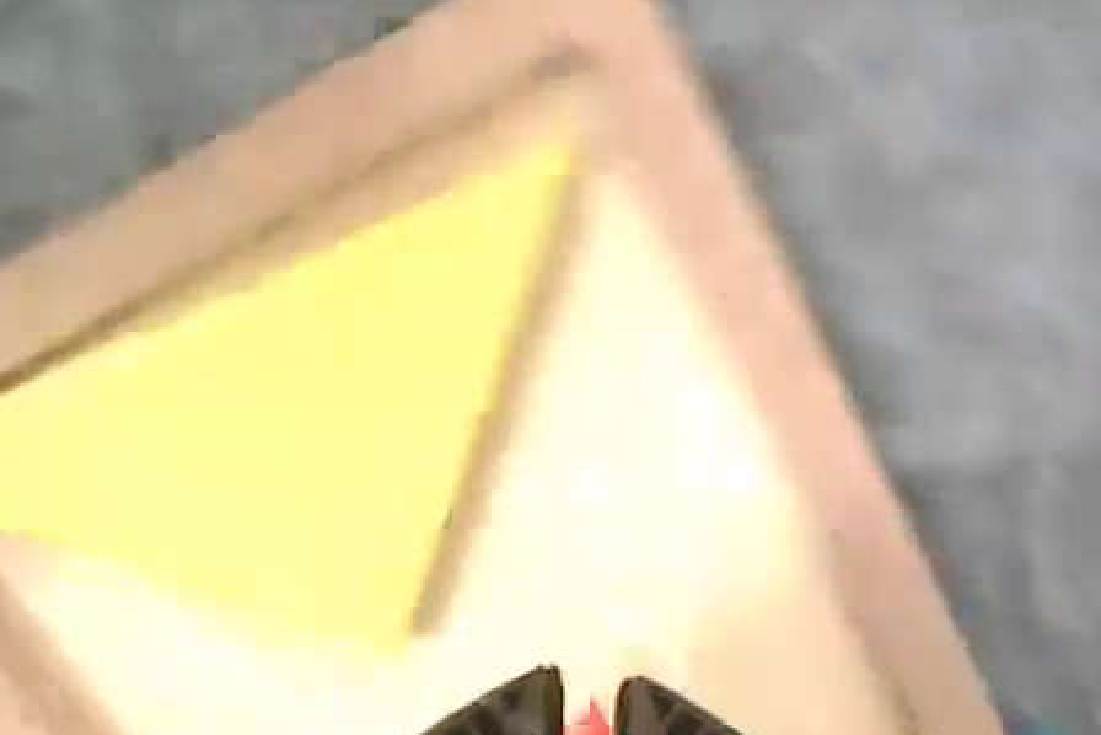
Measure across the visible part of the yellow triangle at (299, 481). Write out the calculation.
Real size: about 4.9 cm
Edges: (204, 284), (380, 647)
Size in pixels = sqrt((380 - 204)^2 + (647 - 284)^2) = 403 px
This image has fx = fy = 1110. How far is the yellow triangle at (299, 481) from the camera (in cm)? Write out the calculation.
Depth = focal length * real size / size in pixels = 1110 * 4.9 / 403 = 13.5 cm
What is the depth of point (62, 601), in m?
0.15
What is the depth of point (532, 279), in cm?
13.9
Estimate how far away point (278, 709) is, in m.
0.16
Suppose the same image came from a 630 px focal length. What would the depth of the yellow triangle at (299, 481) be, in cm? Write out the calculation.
Depth = focal length * real size / size in pixels = 630 * 4.9 / 403 = 7.7 cm
